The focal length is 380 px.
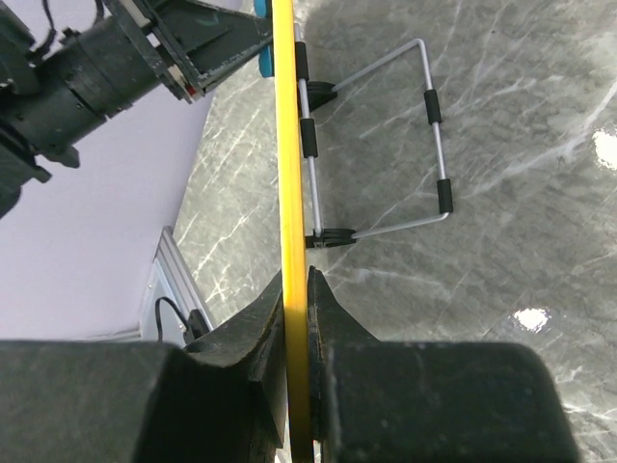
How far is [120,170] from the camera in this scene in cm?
61.1

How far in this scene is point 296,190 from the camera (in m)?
0.111

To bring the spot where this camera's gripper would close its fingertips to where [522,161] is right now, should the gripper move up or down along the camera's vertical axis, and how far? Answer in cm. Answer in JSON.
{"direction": "up", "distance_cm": 6.5}

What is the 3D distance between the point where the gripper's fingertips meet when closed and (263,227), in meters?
0.342

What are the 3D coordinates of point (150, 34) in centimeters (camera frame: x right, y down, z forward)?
(-12.4, -14.6, 28.0)

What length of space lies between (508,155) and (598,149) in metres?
0.052

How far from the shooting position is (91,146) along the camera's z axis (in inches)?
22.20

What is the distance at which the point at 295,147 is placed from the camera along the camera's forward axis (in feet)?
0.374

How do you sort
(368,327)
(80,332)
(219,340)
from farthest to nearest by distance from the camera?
(80,332) → (368,327) → (219,340)

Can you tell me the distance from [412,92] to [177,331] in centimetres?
57.7

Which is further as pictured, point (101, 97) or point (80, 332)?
point (80, 332)

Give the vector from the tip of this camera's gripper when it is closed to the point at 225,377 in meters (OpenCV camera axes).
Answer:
(-0.006, -0.001, -0.104)

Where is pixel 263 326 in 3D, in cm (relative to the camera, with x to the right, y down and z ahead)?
(-1.2, 2.2, 8.8)

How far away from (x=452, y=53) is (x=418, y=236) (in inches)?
5.76

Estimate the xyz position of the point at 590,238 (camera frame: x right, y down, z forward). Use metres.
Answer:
(0.166, 0.006, 0.227)

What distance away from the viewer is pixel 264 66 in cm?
32.1

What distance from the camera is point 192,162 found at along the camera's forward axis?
672 millimetres

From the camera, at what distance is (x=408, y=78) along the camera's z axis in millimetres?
323

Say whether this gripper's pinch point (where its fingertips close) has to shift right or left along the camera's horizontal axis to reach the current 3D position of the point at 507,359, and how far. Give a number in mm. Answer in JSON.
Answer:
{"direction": "right", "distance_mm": 22}

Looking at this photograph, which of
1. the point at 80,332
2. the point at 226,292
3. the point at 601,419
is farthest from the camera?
the point at 80,332

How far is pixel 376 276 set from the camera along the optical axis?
1.146 feet

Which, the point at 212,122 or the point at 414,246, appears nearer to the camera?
the point at 414,246

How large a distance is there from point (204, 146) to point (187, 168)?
87 mm

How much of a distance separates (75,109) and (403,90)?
0.259 metres

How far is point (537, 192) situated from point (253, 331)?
23.4 cm

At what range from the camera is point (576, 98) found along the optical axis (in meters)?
0.232
